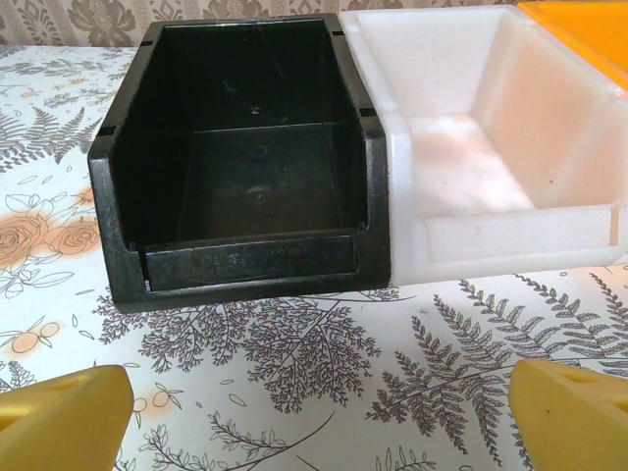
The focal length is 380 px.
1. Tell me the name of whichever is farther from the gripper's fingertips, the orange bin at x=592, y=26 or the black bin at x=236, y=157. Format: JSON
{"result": "orange bin"}
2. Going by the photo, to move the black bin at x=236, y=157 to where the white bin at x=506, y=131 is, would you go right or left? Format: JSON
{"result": "right"}
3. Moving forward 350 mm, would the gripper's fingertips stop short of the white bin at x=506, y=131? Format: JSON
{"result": false}
